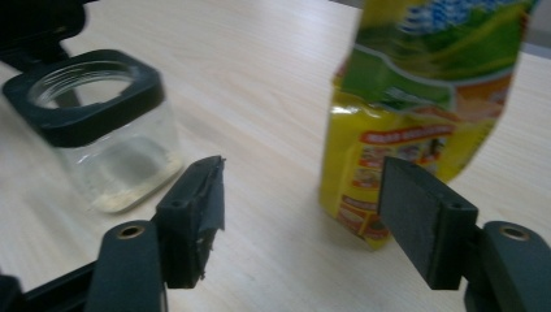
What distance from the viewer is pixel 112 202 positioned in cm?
20.4

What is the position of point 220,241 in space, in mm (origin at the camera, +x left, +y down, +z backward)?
(36, 56, -186)

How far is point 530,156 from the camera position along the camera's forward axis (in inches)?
9.71

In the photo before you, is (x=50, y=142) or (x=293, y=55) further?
(x=293, y=55)

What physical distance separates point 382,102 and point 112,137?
148 mm

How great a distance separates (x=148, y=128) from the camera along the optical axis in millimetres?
182

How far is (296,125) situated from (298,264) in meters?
0.136

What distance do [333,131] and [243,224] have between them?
0.096 metres

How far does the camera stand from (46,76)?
178 millimetres

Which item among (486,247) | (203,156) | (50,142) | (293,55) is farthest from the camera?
(293,55)

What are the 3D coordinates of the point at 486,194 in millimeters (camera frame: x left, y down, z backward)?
(-162, 30, -215)

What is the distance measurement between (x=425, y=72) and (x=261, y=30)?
1.206 ft

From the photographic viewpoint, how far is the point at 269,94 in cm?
30.9

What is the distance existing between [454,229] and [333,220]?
0.131m

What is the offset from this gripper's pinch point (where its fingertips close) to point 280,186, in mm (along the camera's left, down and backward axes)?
(5, 17, -106)

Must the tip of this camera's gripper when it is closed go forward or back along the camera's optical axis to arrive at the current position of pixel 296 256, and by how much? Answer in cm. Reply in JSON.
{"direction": "forward", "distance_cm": 6.6}

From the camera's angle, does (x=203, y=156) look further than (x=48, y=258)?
Yes

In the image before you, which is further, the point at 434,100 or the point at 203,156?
the point at 203,156

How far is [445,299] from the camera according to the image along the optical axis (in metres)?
0.162

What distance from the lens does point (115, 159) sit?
0.585ft

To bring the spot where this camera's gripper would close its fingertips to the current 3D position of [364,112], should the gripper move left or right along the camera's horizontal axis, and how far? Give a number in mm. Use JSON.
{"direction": "right", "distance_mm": 31}

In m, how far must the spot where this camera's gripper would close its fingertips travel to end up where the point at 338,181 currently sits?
0.052

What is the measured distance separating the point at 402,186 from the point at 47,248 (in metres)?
0.212

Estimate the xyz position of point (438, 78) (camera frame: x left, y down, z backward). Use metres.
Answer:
(-0.064, -0.030, -0.110)

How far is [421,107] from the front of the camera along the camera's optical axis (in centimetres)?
12.0

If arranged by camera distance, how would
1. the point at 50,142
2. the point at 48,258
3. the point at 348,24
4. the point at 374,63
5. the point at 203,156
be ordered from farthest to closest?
the point at 348,24, the point at 203,156, the point at 48,258, the point at 50,142, the point at 374,63

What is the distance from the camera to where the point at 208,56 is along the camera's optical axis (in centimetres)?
37.0
